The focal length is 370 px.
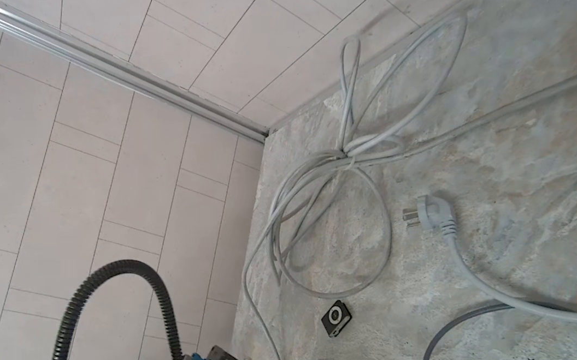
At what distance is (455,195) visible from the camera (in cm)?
44.3

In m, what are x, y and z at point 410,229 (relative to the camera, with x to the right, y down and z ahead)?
(0.141, 0.060, 0.472)

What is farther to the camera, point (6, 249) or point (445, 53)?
point (6, 249)

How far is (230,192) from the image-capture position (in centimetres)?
83.3

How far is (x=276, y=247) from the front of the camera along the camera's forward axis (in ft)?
2.086

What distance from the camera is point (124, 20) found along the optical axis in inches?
24.83

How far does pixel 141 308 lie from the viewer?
67.7 centimetres

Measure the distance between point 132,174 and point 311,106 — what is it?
1.231 ft

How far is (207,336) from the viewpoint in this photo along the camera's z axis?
0.741m

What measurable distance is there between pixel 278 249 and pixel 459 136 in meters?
0.307

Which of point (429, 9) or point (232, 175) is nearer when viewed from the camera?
point (429, 9)

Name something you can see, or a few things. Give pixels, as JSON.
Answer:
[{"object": "grey cord", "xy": [427, 219]}]

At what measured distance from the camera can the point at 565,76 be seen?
15.87 inches

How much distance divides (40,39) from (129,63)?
162 mm

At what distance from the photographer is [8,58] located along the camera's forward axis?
0.632m

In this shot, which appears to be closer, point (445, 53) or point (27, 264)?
point (445, 53)

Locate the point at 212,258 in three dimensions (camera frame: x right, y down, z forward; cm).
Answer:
(-17.1, 16.4, 77.9)

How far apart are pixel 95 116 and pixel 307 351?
0.573 meters
